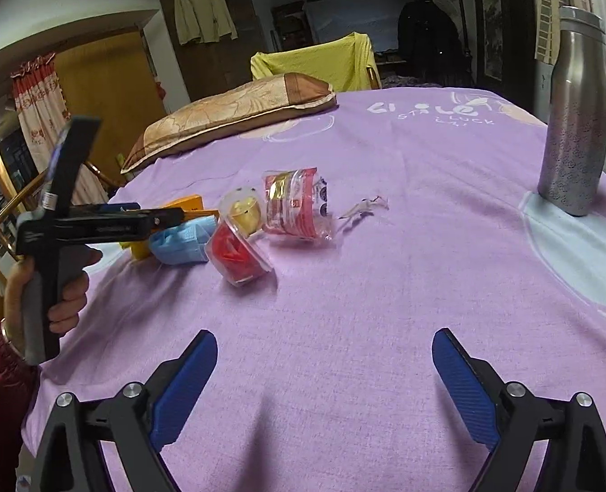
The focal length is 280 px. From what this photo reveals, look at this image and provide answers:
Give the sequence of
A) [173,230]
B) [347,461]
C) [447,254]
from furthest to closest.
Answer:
[173,230] > [447,254] > [347,461]

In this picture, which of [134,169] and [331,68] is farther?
[331,68]

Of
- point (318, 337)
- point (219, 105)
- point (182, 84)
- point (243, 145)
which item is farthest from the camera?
point (182, 84)

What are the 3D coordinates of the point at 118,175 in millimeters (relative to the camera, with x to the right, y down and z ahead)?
(-1477, -567, 1795)

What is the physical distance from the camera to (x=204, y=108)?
0.63m

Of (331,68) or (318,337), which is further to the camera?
(331,68)

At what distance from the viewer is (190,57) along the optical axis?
1.91 m

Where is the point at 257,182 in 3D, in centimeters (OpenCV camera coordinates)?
(-6.3, -8.6, 36.7)

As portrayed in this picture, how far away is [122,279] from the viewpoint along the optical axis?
0.910 feet

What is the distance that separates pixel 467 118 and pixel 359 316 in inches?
18.11

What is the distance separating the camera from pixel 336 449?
0.11 metres

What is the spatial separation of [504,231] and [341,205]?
0.16 m

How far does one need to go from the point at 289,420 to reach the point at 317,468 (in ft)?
0.11

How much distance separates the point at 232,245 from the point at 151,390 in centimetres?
13.4

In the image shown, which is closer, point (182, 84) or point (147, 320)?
point (147, 320)

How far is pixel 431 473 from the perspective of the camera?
86mm

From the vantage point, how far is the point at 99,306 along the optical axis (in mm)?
250

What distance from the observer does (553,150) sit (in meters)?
0.18

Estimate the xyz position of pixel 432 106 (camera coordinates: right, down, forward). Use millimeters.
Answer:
(275, -310, 501)

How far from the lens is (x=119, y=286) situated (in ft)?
0.88

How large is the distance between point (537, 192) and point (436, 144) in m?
0.16

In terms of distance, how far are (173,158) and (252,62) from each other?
0.83m

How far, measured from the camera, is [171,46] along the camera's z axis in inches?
71.90
